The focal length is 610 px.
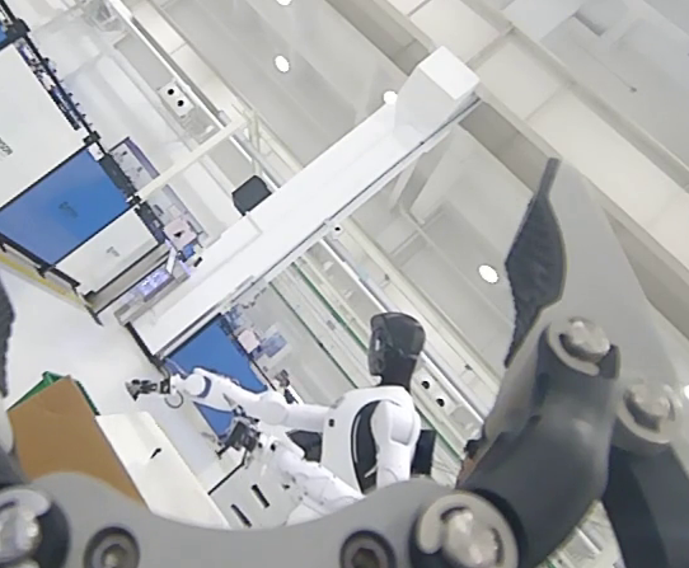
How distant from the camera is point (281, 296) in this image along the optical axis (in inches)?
292.82

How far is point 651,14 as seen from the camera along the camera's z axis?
465.2 cm

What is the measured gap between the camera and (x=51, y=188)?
12.402 feet

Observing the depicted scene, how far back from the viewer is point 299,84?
23.320 feet
